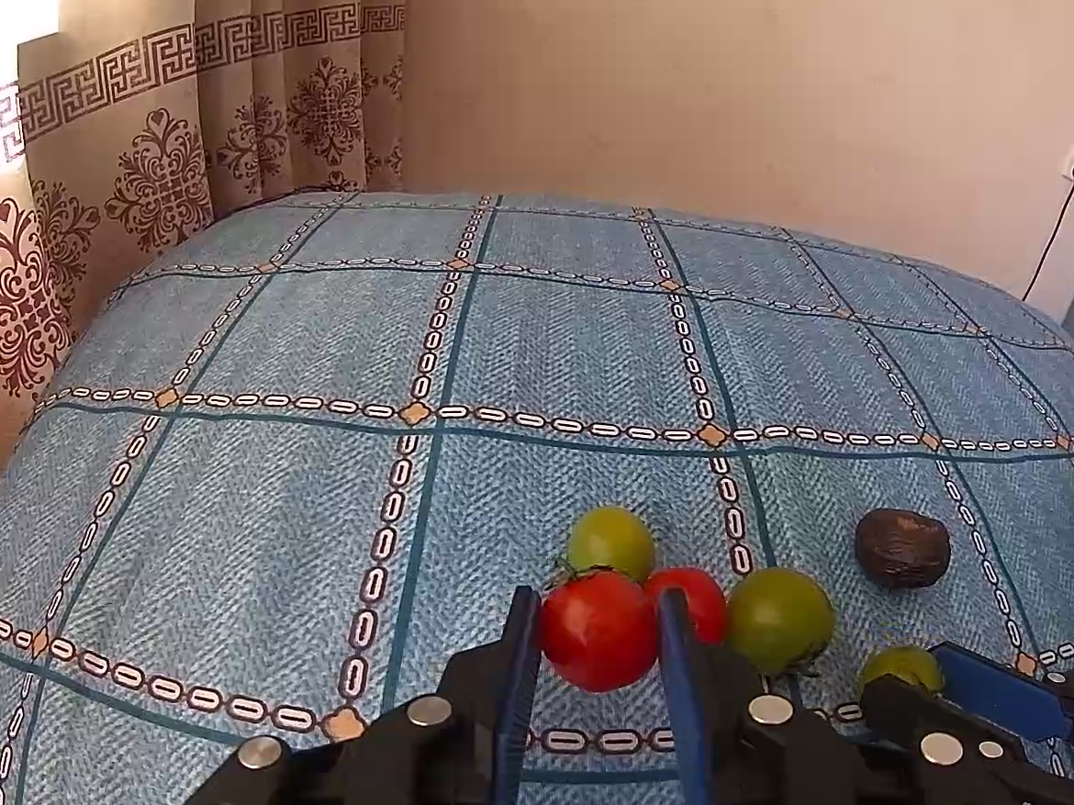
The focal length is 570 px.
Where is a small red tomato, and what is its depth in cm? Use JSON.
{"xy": [598, 626], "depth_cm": 11.4}
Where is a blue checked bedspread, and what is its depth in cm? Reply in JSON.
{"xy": [287, 481], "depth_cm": 19.2}
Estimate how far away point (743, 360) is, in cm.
28.7
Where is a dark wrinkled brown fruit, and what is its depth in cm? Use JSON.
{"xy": [904, 548], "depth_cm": 18.6}
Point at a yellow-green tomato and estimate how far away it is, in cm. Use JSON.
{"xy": [782, 618], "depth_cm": 15.6}
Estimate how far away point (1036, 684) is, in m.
0.125
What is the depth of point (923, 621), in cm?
18.9
